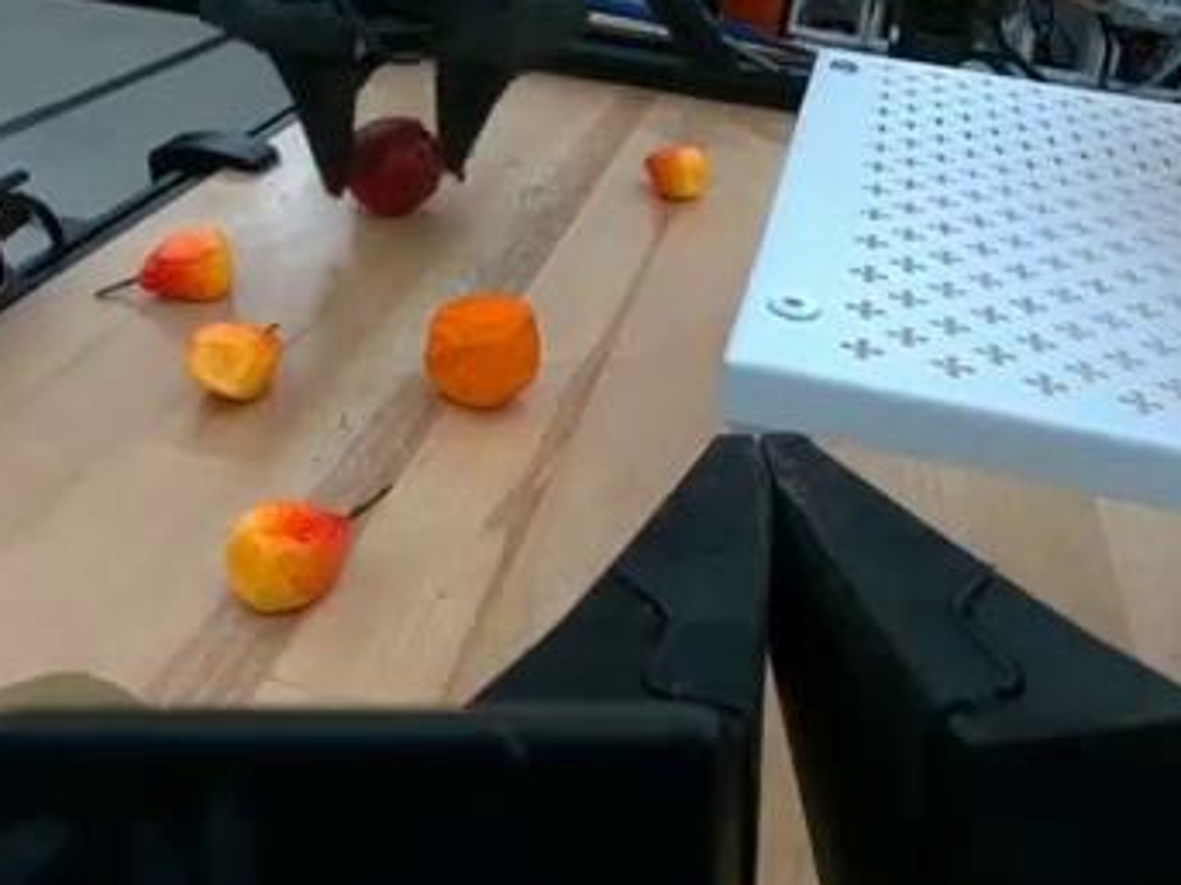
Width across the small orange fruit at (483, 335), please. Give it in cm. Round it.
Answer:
About 4 cm across.
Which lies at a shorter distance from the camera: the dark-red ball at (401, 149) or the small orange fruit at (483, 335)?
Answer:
The nearer one is the small orange fruit.
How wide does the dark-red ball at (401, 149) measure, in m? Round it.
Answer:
Looks like 0.04 m.
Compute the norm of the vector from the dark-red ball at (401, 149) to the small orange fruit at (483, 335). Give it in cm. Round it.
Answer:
About 17 cm, straight-line.
